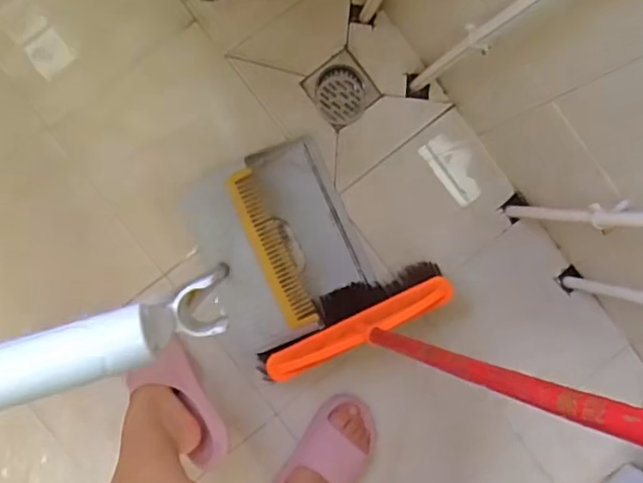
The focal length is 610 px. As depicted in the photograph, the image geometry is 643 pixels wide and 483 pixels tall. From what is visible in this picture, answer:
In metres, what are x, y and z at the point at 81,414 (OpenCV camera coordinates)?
(-0.395, 0.286, 1.009)

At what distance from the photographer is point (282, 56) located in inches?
40.50

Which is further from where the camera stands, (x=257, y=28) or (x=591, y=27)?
(x=257, y=28)

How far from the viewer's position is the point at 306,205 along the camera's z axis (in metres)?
1.022

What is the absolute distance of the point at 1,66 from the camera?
0.957 meters

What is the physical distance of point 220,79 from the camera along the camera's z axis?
1.002 m

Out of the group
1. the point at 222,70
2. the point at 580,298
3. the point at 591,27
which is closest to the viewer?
the point at 591,27

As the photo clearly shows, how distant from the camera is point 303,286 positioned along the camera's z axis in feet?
3.353

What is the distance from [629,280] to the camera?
1013mm

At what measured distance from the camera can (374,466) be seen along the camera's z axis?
106.5 cm

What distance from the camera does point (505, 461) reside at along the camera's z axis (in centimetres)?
106.8

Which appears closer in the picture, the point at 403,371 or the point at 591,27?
the point at 591,27

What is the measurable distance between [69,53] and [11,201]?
0.249 meters

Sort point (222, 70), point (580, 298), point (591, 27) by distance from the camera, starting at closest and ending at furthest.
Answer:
point (591, 27), point (222, 70), point (580, 298)

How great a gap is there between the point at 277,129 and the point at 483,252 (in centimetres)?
42.8

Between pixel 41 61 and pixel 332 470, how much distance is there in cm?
79.4

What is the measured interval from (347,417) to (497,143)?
535 mm

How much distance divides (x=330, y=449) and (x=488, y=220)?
1.566ft

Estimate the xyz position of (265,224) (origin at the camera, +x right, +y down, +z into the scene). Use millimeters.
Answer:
(-89, -27, 974)

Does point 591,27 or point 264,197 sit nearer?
point 591,27

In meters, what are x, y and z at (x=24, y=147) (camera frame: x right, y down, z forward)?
(-0.467, -0.148, 0.962)

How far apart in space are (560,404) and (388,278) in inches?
23.72

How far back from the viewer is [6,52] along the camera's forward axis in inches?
37.52
